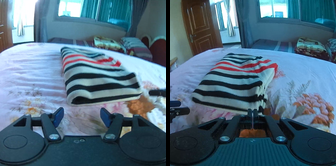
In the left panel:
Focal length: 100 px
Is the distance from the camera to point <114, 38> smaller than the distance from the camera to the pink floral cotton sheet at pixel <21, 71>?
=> No.
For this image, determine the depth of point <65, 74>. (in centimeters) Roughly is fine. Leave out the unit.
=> 24
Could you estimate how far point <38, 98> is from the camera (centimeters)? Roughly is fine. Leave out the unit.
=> 19
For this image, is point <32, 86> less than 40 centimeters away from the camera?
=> Yes.
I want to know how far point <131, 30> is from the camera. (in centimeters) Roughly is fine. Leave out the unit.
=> 165
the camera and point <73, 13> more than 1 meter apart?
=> Yes.
